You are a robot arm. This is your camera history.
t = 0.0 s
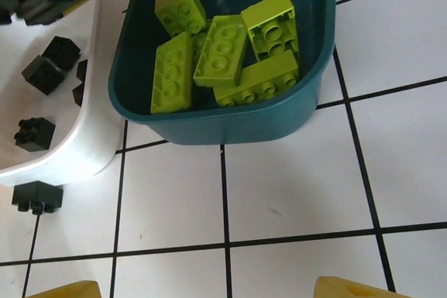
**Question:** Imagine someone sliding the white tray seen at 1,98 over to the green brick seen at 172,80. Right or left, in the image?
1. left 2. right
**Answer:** 2. right

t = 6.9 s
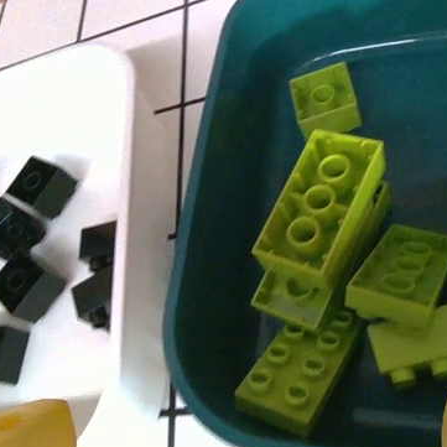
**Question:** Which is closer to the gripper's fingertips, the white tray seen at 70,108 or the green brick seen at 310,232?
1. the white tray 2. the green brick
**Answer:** 2. the green brick

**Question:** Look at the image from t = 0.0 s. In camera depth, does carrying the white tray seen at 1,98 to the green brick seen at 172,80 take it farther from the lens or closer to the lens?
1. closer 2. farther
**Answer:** 1. closer

